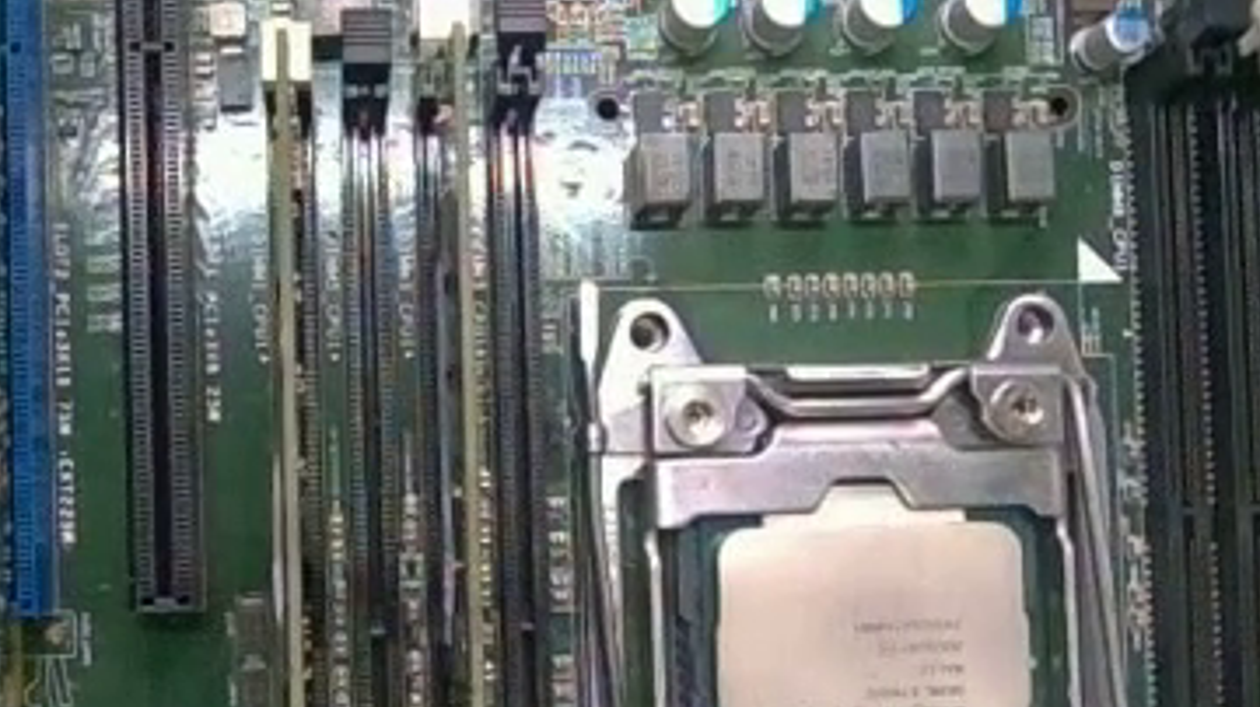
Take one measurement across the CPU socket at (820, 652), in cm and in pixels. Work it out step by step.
Physical size ≈ 7.6 cm
Edge pixels: (582, 665), (1117, 636)
Apparent size = √((1117 − 582)² + (665 − 636)²) = 536 px
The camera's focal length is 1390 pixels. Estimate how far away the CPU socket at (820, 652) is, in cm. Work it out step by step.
Distance = focal length × physical size / apparent size = 1390 × 7.6 / 536 = 19.7 cm
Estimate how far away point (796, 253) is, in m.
0.197
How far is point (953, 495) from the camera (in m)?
0.191
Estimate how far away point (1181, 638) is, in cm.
19.5
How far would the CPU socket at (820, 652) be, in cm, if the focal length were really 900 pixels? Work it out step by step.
Distance = focal length × physical size / apparent size = 900 × 7.6 / 536 = 12.8 cm
